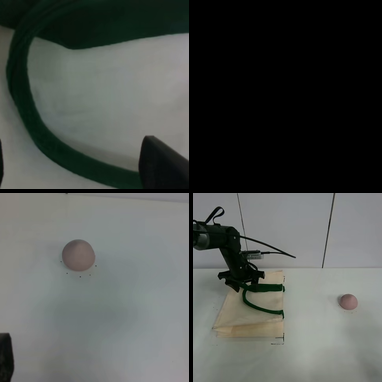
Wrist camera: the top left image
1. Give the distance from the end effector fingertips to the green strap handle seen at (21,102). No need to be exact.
About 3 inches
